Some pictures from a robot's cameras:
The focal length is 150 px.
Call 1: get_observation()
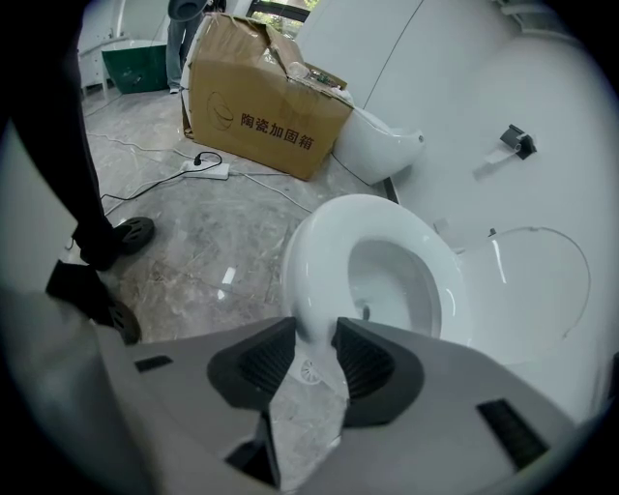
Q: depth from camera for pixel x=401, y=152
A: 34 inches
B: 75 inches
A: A
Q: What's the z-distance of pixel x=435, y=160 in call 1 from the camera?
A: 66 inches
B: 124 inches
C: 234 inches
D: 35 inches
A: D
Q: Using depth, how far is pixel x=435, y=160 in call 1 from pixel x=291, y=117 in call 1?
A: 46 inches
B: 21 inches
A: A
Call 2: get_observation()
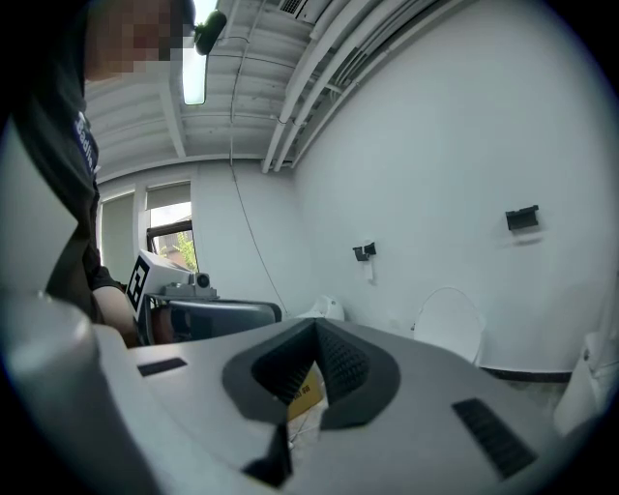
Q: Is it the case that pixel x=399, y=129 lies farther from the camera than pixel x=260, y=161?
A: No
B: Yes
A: A
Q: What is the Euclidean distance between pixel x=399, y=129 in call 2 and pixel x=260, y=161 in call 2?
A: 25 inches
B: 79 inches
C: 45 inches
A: B
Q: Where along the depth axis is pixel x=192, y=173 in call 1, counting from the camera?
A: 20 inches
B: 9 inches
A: A
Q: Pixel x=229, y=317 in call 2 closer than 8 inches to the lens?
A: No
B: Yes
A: B
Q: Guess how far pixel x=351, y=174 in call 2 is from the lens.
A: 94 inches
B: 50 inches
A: B
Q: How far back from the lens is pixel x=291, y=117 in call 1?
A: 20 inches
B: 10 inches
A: A
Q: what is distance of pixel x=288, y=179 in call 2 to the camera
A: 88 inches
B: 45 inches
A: A
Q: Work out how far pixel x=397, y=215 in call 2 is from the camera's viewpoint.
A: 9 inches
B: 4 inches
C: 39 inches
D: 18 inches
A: C
